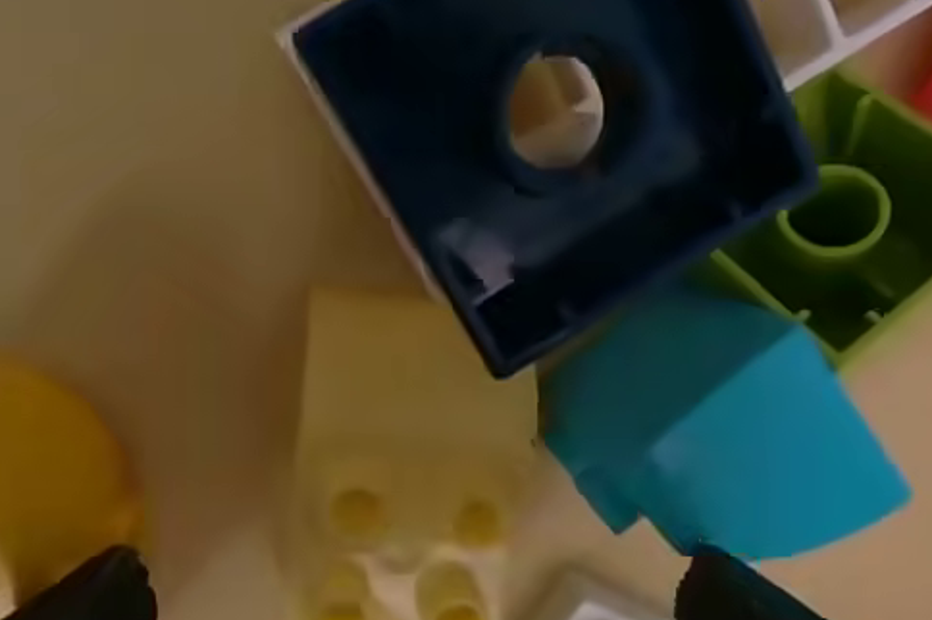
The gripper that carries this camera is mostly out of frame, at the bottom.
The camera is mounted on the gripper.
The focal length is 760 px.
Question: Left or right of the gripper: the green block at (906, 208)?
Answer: Right

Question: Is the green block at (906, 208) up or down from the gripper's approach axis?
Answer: Up

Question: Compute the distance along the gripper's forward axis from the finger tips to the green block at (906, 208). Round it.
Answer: 0.03 metres

